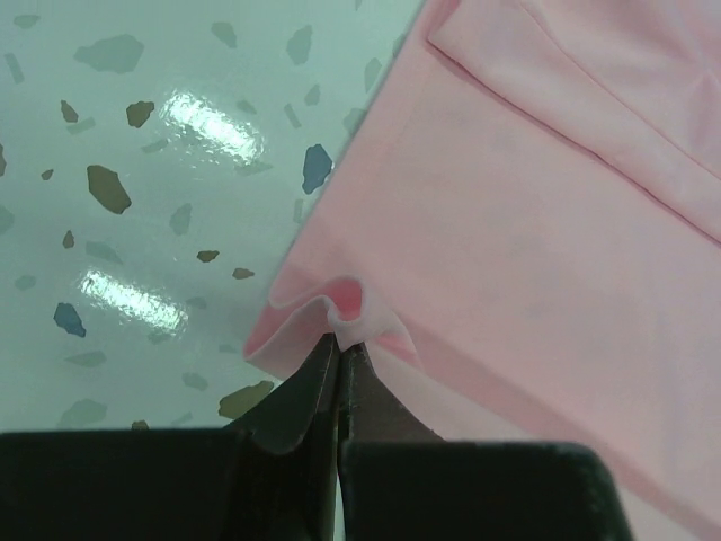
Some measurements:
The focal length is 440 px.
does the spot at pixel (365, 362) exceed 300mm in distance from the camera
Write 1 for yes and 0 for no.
0

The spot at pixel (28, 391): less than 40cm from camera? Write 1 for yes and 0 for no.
1

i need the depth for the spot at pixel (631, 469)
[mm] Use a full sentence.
The spot at pixel (631, 469) appears at a camera distance of 245mm.

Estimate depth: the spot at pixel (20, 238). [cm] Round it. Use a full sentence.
The camera sees the spot at pixel (20, 238) at a depth of 17cm.

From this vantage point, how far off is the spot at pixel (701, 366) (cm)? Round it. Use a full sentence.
The spot at pixel (701, 366) lies at roughly 25cm from the camera.

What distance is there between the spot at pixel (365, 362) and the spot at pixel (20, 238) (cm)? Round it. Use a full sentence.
The segment joining the spot at pixel (365, 362) and the spot at pixel (20, 238) has a length of 15cm.

